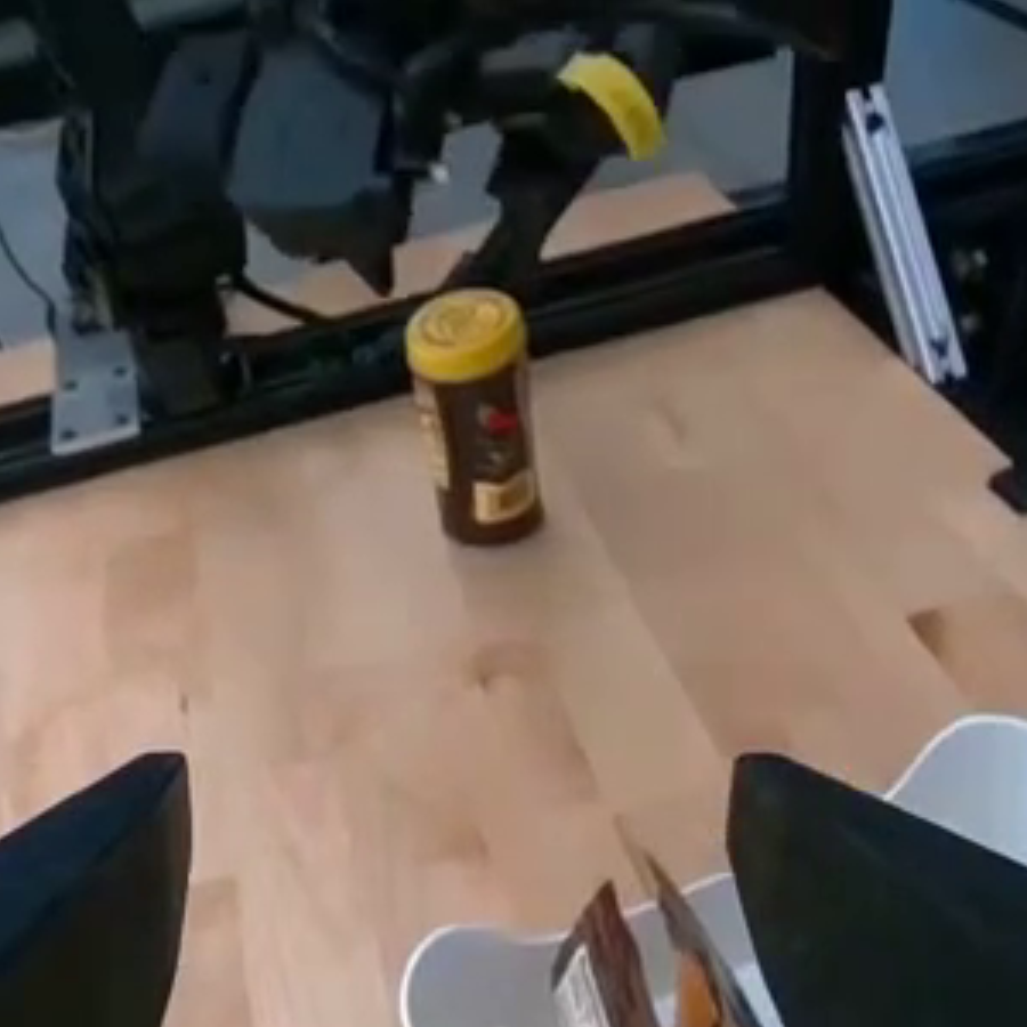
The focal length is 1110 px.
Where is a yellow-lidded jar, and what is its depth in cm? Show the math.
Position in the image: (470, 326)
Endpoints: (461, 293), (484, 542)
Size in pixels = √((484 - 461)² + (542 - 293)²) = 250 px
Real size ≈ 11.1 cm
Distance = focal length · real size / size in pixels = 1110 · 11.1 / 250 = 49.3 cm
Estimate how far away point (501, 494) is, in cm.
49.4
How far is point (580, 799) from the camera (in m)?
0.411
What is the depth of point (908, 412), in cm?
53.0
